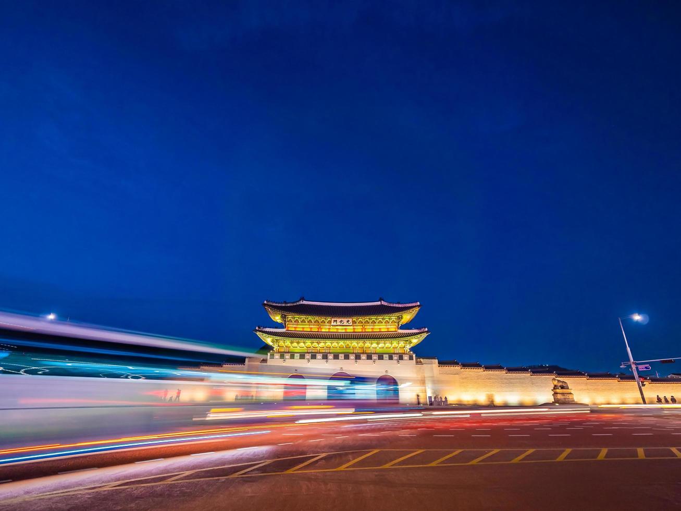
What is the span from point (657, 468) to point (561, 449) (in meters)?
2.60

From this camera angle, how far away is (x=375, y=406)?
1254 inches

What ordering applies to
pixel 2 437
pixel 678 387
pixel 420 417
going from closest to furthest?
pixel 2 437 → pixel 420 417 → pixel 678 387

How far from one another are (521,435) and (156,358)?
17.0 m

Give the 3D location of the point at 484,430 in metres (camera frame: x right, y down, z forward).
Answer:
(5.98, 7.27, 13.42)

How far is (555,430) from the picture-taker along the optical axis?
13148 millimetres

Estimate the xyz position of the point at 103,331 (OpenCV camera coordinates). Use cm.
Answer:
(-1063, 342, 1447)

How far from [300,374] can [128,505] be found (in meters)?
31.8

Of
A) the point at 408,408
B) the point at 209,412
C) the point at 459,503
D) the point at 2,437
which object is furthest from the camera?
the point at 408,408

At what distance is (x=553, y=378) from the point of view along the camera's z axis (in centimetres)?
3428

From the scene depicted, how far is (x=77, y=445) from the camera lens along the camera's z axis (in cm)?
973

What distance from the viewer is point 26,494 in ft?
17.8

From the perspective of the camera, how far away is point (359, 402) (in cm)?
3102

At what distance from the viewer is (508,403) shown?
109 feet

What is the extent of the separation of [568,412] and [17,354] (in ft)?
110

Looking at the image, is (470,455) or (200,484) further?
(470,455)

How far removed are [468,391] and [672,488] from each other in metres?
31.9

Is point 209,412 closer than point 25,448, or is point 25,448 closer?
point 25,448

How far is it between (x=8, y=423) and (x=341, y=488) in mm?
13645

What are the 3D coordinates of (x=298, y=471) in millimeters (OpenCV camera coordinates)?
(-889, 4540, 6797)

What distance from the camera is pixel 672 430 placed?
12.0 metres

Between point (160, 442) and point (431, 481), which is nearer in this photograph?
point (431, 481)

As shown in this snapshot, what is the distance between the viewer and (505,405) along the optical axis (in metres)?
33.0
